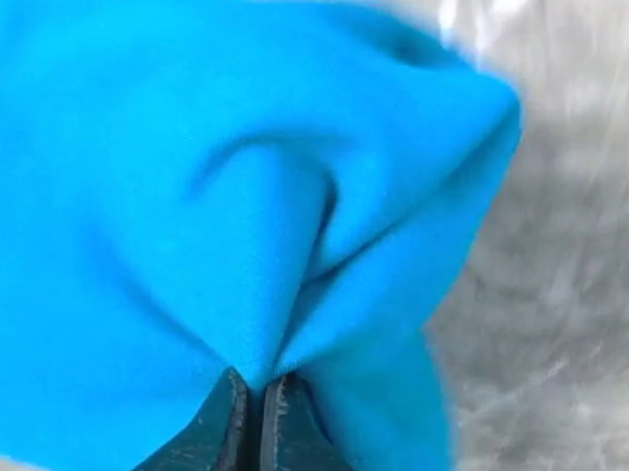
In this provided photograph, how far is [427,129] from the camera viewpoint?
15.5 centimetres

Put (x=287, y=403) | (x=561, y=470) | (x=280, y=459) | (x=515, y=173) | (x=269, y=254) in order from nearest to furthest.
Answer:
(x=280, y=459)
(x=287, y=403)
(x=269, y=254)
(x=561, y=470)
(x=515, y=173)

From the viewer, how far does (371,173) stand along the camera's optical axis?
14.7 cm

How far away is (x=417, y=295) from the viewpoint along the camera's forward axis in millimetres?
159

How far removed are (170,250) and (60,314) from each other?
4.2cm

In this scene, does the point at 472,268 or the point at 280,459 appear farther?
the point at 472,268

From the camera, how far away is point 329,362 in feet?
0.465

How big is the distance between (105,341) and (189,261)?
0.121 ft

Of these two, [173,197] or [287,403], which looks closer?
[287,403]

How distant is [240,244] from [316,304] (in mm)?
21

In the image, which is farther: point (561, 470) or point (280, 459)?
point (561, 470)

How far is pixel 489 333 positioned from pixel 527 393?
30 mm

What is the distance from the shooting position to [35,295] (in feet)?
0.570

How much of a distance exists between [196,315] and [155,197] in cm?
3.0

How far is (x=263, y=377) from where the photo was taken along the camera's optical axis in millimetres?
131

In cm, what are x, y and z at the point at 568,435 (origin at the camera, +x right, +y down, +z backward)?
(10.8, 8.6, -28.5)

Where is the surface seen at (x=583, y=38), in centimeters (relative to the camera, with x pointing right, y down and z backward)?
(11.7, -8.5, -30.7)

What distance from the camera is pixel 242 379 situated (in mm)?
130

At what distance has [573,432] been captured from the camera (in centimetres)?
28.5

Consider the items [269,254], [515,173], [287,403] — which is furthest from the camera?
[515,173]

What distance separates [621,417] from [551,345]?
0.040 metres

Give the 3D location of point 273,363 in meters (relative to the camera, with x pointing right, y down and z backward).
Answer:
(-0.008, 0.026, -0.133)

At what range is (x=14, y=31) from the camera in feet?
0.615
